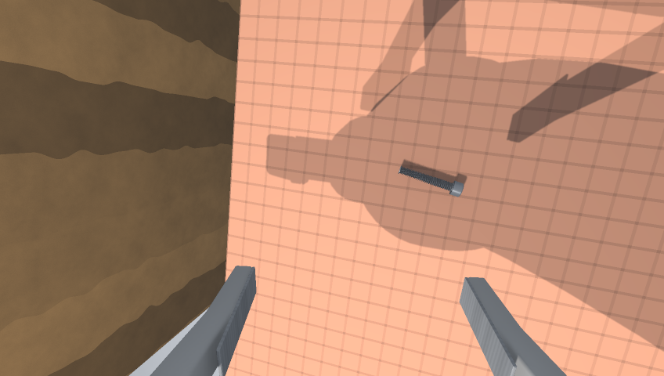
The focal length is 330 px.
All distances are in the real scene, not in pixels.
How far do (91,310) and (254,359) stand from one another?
33.7 centimetres

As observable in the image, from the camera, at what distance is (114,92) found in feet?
1.475

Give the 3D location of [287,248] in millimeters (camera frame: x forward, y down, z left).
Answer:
(253, 47, 34)

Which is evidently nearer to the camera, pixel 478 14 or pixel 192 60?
pixel 478 14

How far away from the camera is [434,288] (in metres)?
0.230

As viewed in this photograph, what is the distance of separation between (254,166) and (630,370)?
0.284 meters

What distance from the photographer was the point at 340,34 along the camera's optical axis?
0.715 ft

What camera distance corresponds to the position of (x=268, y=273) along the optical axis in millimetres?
260

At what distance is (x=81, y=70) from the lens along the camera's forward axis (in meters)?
0.402

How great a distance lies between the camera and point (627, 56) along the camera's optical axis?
18.3cm

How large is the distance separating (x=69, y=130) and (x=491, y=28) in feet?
1.513

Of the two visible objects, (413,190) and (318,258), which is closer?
(413,190)

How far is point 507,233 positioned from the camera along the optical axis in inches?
8.38

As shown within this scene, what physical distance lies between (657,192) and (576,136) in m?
0.054

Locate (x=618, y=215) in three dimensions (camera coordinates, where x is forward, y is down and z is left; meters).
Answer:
(0.196, 0.017, -0.171)

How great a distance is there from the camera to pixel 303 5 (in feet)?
0.724

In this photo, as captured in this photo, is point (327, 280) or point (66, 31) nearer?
point (327, 280)
